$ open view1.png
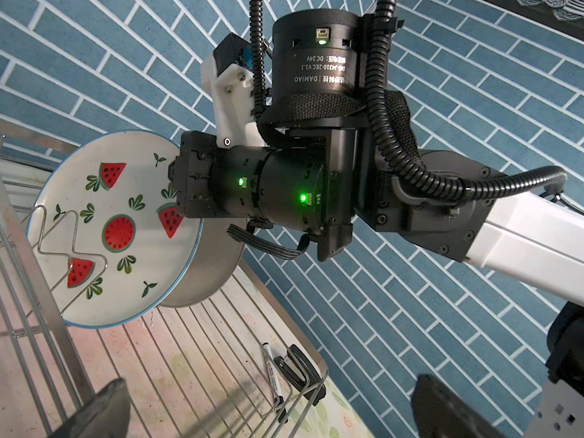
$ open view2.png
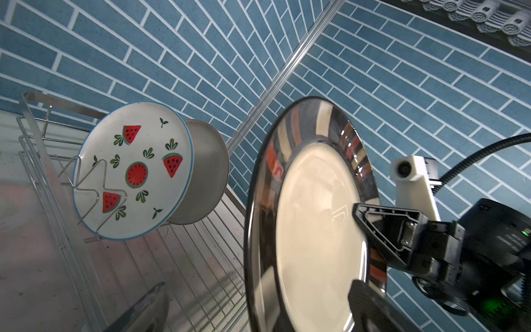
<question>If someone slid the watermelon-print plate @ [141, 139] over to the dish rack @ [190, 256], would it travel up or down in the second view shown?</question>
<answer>down</answer>
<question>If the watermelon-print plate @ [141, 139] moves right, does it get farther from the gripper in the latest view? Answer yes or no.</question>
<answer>no</answer>
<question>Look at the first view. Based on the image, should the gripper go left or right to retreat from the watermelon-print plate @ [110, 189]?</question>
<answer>right</answer>
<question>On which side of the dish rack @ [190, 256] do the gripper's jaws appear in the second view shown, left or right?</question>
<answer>right</answer>
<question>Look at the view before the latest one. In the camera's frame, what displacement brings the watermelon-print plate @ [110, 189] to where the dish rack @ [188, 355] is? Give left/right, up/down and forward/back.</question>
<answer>right 7.1 centimetres, down 21.1 centimetres, forward 6.9 centimetres</answer>
